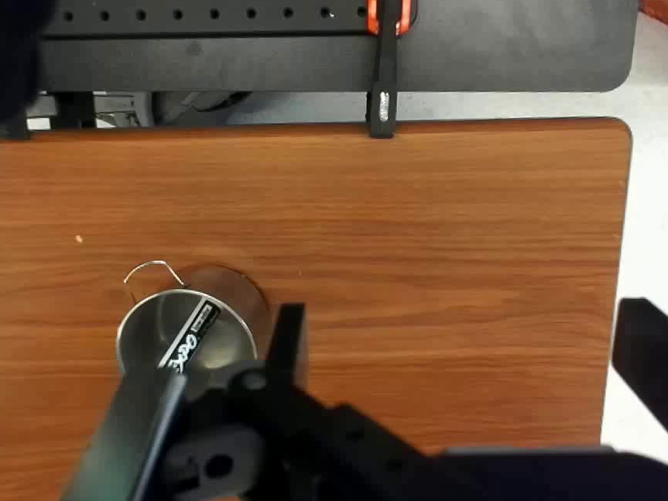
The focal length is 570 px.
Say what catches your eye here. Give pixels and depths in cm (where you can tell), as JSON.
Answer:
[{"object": "thin wire handle", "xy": [157, 262]}, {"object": "black board", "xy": [241, 69], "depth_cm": 41.6}, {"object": "bench", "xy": [458, 231], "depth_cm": 41.6}, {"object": "marker", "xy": [188, 335], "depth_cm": 39.6}]

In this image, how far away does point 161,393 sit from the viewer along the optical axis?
0.108 metres

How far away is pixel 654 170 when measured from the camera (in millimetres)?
1236

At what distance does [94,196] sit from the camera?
0.423 metres

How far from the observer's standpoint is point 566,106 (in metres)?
1.164

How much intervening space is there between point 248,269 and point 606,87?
29.7 centimetres

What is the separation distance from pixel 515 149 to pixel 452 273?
0.101m

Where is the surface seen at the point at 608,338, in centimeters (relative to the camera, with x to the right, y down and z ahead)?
(21.3, 6.8, 42.9)

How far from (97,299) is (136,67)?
0.174 m

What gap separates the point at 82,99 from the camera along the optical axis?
46.4 centimetres

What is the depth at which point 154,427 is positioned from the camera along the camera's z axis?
0.322 ft

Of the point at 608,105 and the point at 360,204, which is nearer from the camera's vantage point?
the point at 360,204

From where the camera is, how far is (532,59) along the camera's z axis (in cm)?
40.2

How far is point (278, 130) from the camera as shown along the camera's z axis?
0.412 meters

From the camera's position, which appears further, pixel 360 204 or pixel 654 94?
pixel 654 94

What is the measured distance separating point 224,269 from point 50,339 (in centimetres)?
15.2

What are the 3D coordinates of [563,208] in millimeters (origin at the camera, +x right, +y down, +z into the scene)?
(167, -31, 406)

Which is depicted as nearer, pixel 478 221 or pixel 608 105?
pixel 478 221
